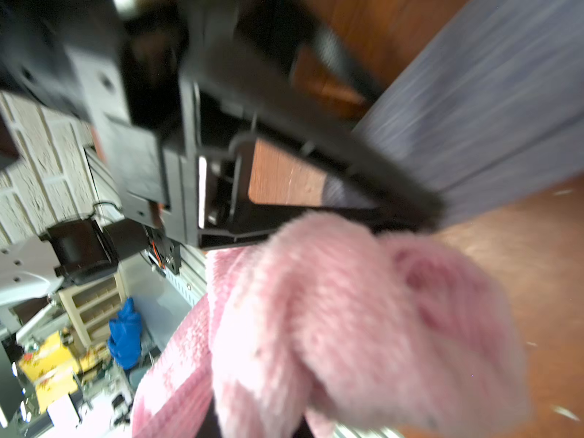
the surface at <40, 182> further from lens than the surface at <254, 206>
yep
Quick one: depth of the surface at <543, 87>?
8.3 cm
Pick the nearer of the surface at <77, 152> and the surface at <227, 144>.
the surface at <227, 144>
